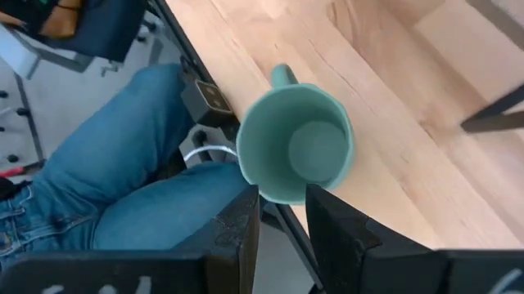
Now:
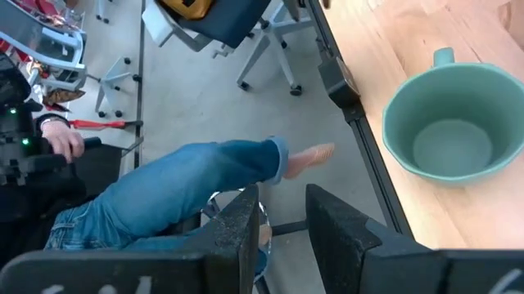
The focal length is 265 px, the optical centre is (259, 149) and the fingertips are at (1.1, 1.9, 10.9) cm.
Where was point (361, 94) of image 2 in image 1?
[234, 109]
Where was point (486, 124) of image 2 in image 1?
[332, 121]
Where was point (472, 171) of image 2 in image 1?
[341, 164]
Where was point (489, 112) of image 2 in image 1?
[331, 115]
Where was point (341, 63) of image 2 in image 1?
[201, 86]
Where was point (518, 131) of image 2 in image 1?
[347, 127]
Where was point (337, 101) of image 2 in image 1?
[209, 124]
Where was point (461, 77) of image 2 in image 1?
[294, 96]
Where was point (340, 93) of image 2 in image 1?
[206, 118]
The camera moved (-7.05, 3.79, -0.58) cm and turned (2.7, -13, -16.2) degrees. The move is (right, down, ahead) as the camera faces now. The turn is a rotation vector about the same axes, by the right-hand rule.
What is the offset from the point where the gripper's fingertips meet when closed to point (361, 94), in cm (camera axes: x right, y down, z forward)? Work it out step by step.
In image 1: (234, 109)
Lens distortion: small
Corrected for the turn = (234, 109) rotated by (-2.7, 13, 16.2) degrees = (304, 124)
Parallax in x = 304 - 361 = -57 px
Pixels from centre = 304 - 259 = 45 px
Depth = (focal length * move right - pixels from centre * move ahead) / parallax = (265 * (-7.05) - 45 * (-0.58)) / (-57) = (-1868.25 - (-26.1)) / (-57) = -1842.15 / (-57) = 32.3 cm
Right of the camera = (x - centre x) * depth / focal length = (361 - 259) * 32.3 / 265 = 12.4 cm
Down from the camera = (y - centre y) * depth / focal length = (94 - 149) * 32.3 / 265 = -6.7 cm
Offset = (right, down, depth) - fingertips = (12.4, -6.7, 32.3) - (1.1, 1.9, 10.9) = (11.3, -8.6, 21.4) cm
Between the fingers? no
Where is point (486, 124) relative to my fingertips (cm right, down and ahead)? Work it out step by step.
In image 1: (332, 121)
Lens distortion: small
Corrected for the turn = (332, 121) rotated by (-2.7, 13, 16.2) degrees = (405, 164)
Parallax in x = 405 - 486 = -81 px
Pixels from centre = 405 - 259 = 146 px
Depth = (focal length * move right - pixels from centre * move ahead) / parallax = (265 * (-7.05) - 146 * (-0.58)) / (-81) = (-1868.25 - (-84.68)) / (-81) = -1783.57 / (-81) = 22.0 cm
Right of the camera: about 19.1 cm
Down from the camera: about -2.2 cm
Offset = (right, down, depth) - fingertips = (19.1, -2.2, 22.0) - (1.1, 1.9, 10.9) = (18.0, -4.1, 11.1) cm
Between the fingers? no
